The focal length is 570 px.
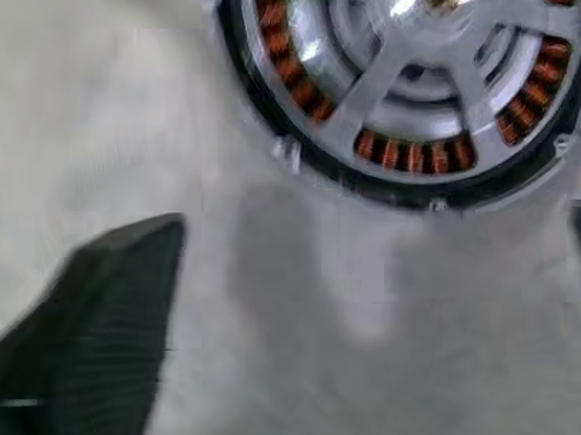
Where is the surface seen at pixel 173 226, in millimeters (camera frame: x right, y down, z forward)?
(-20, 1, 100)

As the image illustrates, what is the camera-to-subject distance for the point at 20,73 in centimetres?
13.9

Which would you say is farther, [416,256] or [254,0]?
[416,256]

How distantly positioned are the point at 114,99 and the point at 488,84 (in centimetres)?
9.3

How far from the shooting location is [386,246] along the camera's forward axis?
6.16 inches

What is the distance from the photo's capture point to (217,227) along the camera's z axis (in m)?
0.15

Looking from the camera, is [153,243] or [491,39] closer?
[153,243]

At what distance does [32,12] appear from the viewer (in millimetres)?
138

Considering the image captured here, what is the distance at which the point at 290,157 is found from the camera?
0.14m

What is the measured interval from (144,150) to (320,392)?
80 millimetres

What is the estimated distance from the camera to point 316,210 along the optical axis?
0.497 feet

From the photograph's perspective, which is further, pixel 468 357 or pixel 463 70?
pixel 468 357

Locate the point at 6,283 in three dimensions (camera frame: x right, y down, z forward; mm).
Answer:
(-69, 16, 143)

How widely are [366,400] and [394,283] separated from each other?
3.4 cm

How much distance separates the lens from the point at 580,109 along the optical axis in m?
0.14

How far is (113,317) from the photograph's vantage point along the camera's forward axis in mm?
73

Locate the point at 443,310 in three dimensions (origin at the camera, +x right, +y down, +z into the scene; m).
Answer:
(0.044, 0.027, 0.161)

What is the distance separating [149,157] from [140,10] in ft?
0.12

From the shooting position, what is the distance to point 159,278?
0.301ft

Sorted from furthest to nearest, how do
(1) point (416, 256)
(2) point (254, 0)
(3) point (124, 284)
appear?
(1) point (416, 256) > (2) point (254, 0) > (3) point (124, 284)

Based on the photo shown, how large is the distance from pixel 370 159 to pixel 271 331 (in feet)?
0.17

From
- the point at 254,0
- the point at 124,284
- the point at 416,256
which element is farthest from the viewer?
the point at 416,256

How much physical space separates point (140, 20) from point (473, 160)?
9.1cm
